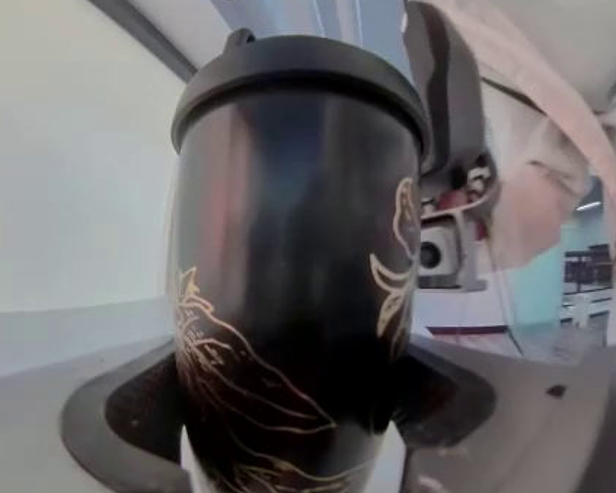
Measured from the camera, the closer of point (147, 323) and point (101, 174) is point (147, 323).
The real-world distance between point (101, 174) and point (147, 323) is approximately 62.8 centimetres.
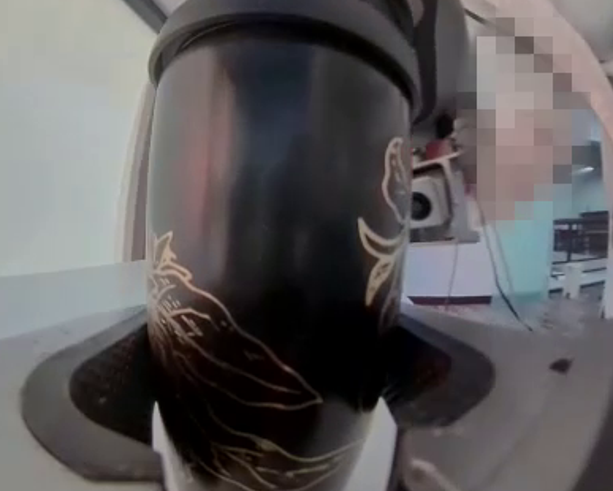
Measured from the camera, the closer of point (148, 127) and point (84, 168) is point (84, 168).
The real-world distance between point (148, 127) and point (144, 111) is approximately 7.9 centimetres.
